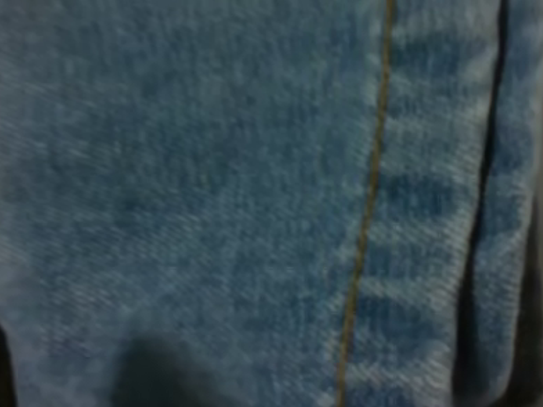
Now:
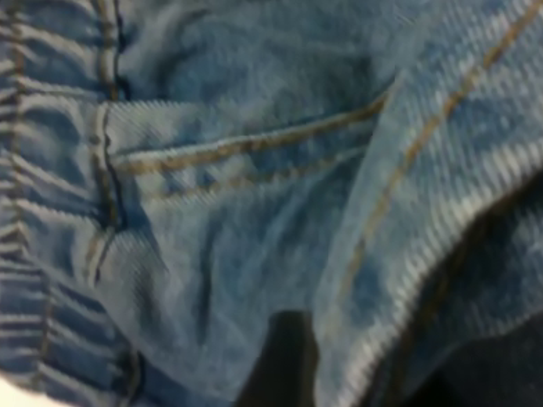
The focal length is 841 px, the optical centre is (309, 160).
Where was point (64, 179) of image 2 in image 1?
out of view
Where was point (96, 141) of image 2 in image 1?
out of view
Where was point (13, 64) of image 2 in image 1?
out of view
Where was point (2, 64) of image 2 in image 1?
out of view
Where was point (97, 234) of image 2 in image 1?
out of view
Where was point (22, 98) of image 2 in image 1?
out of view
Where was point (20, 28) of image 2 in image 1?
out of view
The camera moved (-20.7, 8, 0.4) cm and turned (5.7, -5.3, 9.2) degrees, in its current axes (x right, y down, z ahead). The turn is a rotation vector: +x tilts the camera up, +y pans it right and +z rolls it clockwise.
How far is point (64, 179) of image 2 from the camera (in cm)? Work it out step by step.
Same point in image 1: out of view, so can't triangulate
Depth by eye ≈ 19.4 cm
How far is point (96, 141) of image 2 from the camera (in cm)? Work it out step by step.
Same point in image 1: out of view, so can't triangulate
Depth by eye ≈ 19.0 cm
